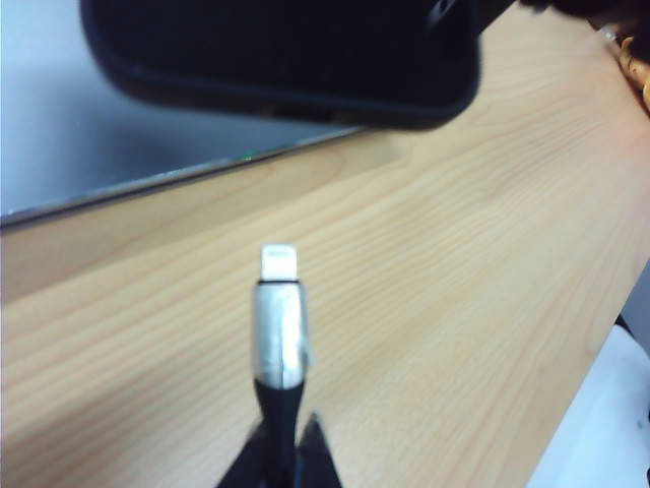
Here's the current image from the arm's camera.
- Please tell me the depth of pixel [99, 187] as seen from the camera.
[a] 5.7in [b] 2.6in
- a
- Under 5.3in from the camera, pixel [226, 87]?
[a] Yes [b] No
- a
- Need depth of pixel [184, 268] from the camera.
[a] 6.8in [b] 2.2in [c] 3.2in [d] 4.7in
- a
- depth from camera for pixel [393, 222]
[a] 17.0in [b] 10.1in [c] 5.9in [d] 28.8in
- b
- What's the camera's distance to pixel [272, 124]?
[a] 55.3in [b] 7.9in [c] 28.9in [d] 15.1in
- b
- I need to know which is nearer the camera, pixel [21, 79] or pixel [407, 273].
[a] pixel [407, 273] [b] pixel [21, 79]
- b
